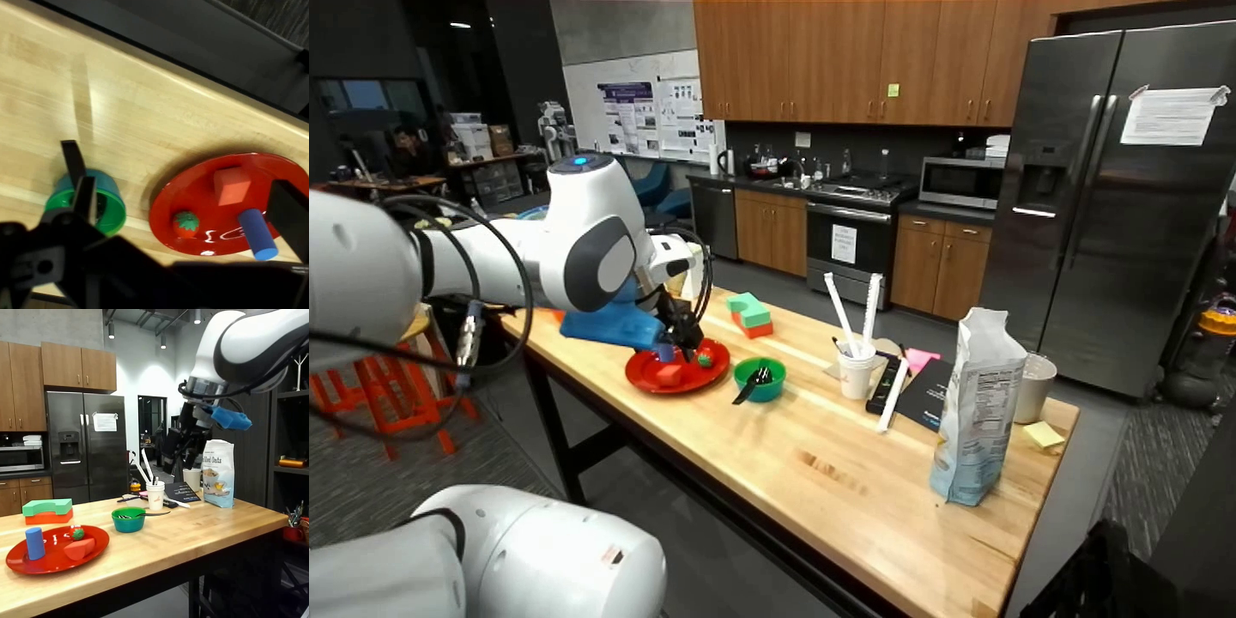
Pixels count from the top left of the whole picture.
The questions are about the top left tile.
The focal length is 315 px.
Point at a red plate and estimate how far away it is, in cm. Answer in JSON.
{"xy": [202, 180], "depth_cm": 48.3}
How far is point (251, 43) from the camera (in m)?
1.47
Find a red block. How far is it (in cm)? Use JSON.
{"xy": [232, 185], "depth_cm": 43.6}
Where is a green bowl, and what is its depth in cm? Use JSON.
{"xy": [113, 212], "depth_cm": 47.7}
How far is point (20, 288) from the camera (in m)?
0.11
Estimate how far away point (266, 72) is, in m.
1.56
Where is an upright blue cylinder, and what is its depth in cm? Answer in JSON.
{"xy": [256, 233], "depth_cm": 50.1}
